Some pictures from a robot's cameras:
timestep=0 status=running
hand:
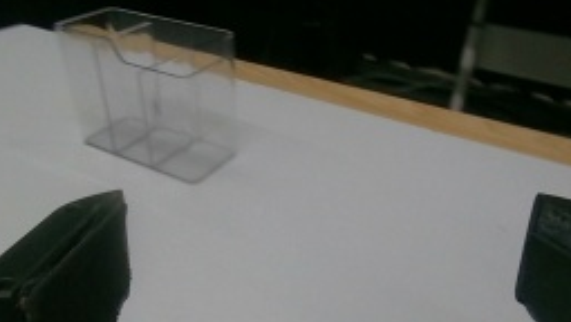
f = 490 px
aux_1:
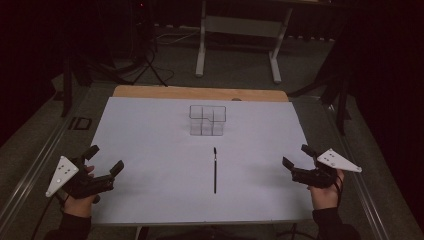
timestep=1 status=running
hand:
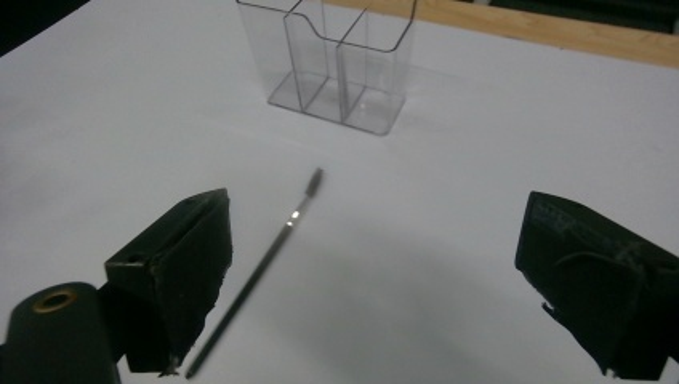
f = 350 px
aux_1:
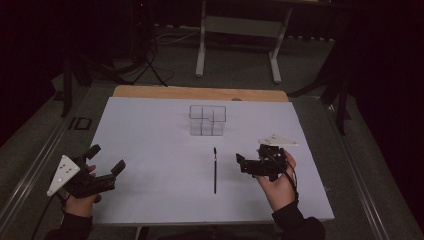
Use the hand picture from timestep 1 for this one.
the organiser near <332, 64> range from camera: 26.7 cm.
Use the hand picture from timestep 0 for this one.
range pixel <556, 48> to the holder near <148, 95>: 152.2 cm.
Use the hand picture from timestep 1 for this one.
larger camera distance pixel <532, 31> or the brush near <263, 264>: Pixel <532, 31>.
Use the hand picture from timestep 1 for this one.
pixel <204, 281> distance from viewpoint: 7.7 cm.
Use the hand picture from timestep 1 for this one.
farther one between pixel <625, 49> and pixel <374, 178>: Pixel <625, 49>.
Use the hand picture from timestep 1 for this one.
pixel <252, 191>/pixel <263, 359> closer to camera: Pixel <263, 359>.
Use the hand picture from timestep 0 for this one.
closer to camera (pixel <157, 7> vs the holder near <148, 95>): The holder near <148, 95>.
